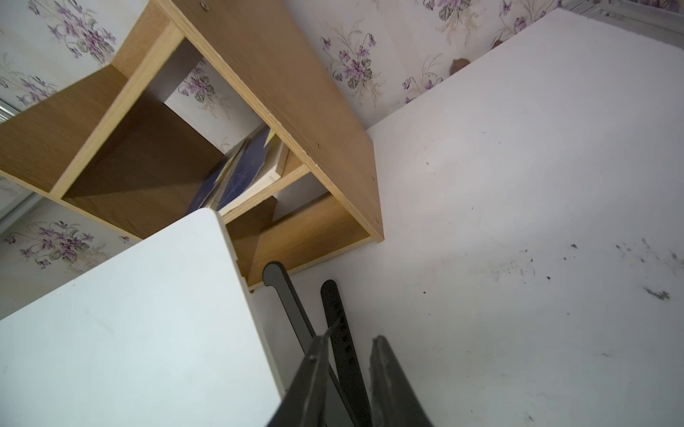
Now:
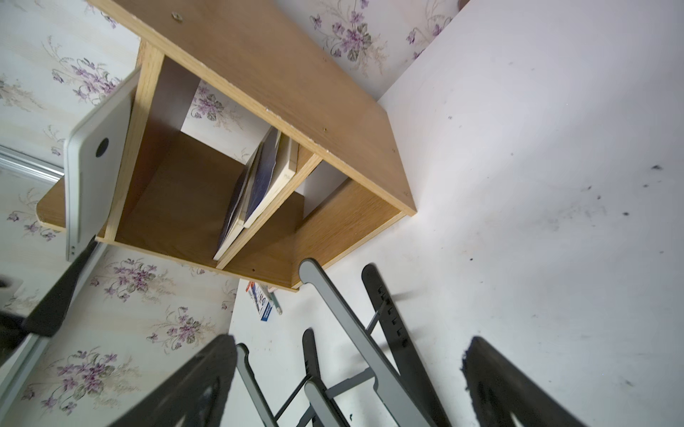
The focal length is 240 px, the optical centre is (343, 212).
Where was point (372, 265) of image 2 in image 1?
[333, 281]
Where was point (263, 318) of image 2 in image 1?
hidden
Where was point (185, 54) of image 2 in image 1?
[205, 42]
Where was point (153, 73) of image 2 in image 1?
[167, 49]
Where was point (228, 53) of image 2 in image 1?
[244, 52]
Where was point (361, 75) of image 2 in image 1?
[356, 103]
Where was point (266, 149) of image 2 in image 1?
[253, 146]
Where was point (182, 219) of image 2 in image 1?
[145, 193]
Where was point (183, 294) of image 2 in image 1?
hidden
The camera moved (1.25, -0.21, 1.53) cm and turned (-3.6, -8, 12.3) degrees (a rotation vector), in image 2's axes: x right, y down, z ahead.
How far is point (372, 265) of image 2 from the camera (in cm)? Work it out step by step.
Match in image 1: (333, 281)
Lens distortion: small
With the camera's turn undone = (333, 281) rotated by (3.6, 8, -12.3) degrees = (379, 262)
Disparity in x = 379 − 372 = 7 px, too small to triangulate
Estimated depth ≈ 36.9 cm
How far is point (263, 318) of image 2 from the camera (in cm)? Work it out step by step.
Match in image 1: hidden, so can't triangulate
Estimated depth ≈ 57.5 cm
